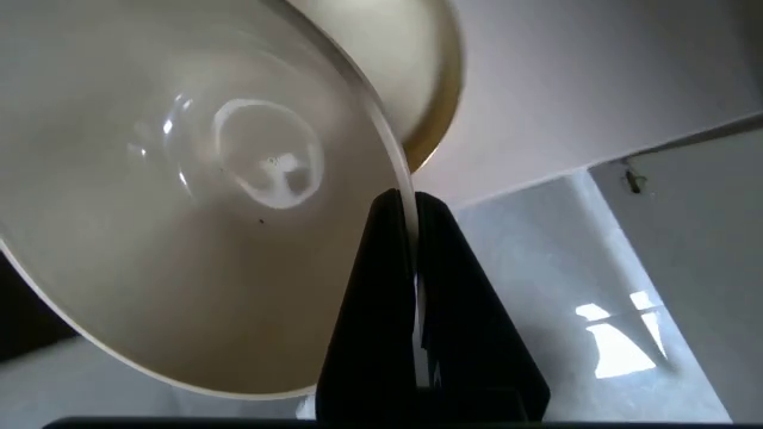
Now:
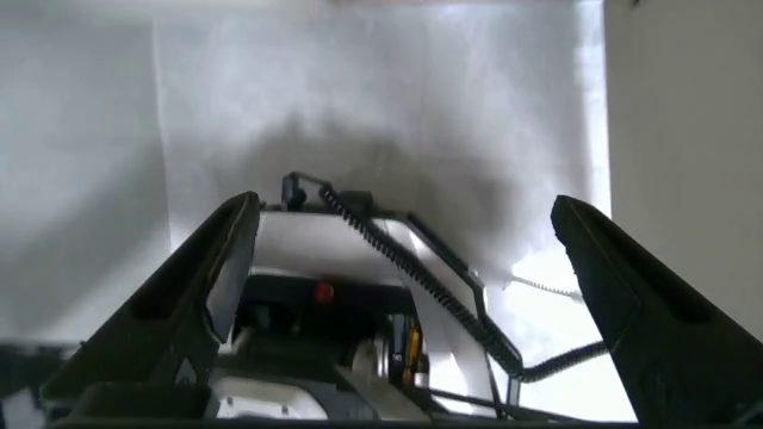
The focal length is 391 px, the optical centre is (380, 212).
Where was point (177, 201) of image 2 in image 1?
out of view
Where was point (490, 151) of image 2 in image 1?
[540, 344]
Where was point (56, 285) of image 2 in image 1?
out of view
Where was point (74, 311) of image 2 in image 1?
out of view
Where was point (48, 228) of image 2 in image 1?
out of view
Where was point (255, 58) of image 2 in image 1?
hidden
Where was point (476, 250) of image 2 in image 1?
out of view
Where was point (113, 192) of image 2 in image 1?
out of view
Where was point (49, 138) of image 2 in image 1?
out of view
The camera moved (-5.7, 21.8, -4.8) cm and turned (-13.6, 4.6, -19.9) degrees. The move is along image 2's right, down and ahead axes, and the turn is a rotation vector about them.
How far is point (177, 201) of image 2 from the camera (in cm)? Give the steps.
Match in image 1: out of view, so can't triangulate
Estimated depth ≈ 82.7 cm
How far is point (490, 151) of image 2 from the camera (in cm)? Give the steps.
Match in image 1: (540, 344)
Lens distortion: small
With the camera's turn undone = (540, 344) rotated by (13.6, -4.6, 19.9) degrees = (462, 283)
Disparity in y = 283 - 151 = 132 px
Pixels from centre = 283 - 212 = 71 px
Depth = (focal length * move down - pixels from centre * move ahead) / disparity = (391 * 21.8 - 71 * (-4.8)) / 132 = (8523.8 - (-340.8)) / 132 = 8864.6 / 132 = 67.2 cm
